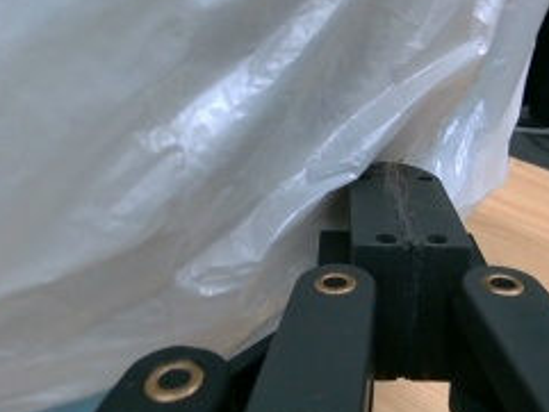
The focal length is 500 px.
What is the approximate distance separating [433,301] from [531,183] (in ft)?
1.316

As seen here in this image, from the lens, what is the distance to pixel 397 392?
0.262m

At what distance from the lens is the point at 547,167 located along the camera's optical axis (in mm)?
1606

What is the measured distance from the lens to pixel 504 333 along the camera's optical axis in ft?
0.197

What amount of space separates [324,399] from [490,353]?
2.4cm

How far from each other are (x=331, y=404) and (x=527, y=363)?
0.077ft

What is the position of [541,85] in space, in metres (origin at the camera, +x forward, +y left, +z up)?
(1.812, -1.052, 0.478)

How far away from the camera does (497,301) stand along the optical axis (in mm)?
66

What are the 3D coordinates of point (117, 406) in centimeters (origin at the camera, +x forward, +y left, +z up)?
(5.7, 1.7, -2.2)

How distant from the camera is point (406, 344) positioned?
0.271ft

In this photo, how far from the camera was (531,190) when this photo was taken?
1.354ft

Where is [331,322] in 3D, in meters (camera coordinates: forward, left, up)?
(0.065, -0.008, -0.015)

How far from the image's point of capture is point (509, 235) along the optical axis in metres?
0.363

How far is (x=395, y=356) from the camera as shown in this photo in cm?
8.3

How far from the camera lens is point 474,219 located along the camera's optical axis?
379 millimetres
